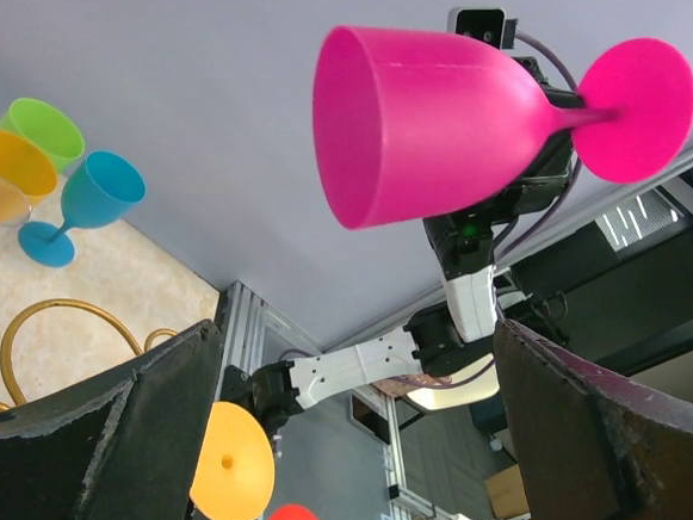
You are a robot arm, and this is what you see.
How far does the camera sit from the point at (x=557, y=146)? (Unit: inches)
12.1in or so.
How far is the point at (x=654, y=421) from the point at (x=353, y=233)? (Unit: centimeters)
Roughly 85.8cm.
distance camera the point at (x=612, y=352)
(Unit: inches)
It's roughly 158.7in from the lens.
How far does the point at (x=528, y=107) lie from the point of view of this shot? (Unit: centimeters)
Roughly 19.4cm from the viewpoint.
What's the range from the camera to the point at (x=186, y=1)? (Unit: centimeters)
Estimated at 66.2cm.
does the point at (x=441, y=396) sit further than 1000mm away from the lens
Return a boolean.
True
